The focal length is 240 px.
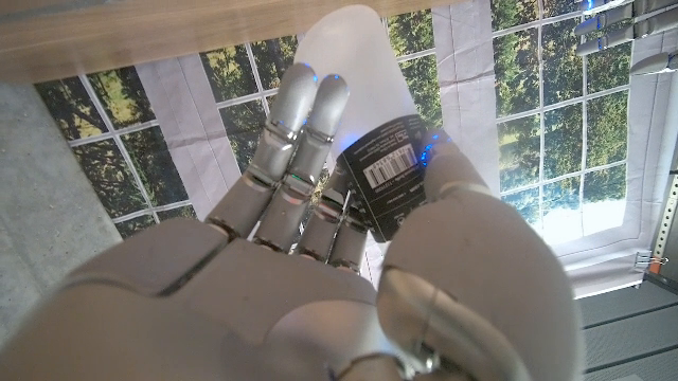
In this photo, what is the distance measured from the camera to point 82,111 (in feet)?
1.881

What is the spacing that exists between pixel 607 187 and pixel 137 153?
1323 millimetres

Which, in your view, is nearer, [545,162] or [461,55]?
[461,55]

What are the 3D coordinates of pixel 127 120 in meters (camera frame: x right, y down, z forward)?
(-0.529, -0.179, 0.584)

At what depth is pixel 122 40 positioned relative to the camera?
42.1 cm

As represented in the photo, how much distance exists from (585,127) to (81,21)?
110.2cm

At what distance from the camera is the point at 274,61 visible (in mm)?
565

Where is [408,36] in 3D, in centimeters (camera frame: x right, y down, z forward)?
(16.0, -36.7, 58.0)

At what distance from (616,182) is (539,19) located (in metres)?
0.505

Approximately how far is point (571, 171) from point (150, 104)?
1.149m

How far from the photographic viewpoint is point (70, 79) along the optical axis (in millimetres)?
551

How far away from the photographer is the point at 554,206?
0.720m

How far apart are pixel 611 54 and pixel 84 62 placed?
123.6 centimetres

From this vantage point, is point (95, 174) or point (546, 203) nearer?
point (95, 174)

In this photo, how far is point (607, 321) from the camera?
1.375m

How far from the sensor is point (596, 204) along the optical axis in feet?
2.373

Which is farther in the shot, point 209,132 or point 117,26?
point 209,132

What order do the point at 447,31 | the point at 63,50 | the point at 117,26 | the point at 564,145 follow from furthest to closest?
1. the point at 564,145
2. the point at 447,31
3. the point at 63,50
4. the point at 117,26

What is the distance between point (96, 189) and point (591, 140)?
53.53 inches

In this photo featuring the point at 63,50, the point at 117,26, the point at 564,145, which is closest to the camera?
the point at 117,26

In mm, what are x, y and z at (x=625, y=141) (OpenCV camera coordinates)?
(807, -152, 678)

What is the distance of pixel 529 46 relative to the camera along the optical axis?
60.2 cm

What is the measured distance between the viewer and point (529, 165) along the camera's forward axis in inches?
26.88
